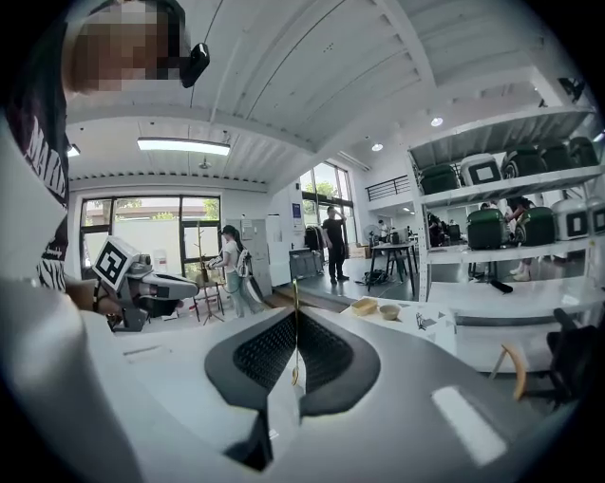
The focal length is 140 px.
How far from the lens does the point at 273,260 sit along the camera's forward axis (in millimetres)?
3222

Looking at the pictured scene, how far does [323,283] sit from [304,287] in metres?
0.446

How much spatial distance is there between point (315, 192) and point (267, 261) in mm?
3231

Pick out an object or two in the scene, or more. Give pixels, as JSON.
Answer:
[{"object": "spoon", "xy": [297, 327]}]

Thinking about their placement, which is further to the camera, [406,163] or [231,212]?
[231,212]

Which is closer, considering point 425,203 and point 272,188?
point 425,203

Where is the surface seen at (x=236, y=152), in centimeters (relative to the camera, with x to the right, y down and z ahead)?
(-113.8, -155.1, 212.8)

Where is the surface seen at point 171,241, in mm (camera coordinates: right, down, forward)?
(-2848, 10, 2482)

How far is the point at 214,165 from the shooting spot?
2.363 m

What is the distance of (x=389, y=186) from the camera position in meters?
5.919

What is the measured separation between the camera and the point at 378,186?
249.77 inches

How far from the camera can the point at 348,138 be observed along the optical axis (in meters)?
1.749

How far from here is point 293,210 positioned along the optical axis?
4.221 metres

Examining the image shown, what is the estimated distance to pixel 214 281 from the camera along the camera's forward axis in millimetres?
2515

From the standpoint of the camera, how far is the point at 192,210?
2.811m

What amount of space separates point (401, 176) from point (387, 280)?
5380mm

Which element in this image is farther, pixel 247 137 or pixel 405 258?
pixel 405 258

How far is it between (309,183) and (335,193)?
1506 mm
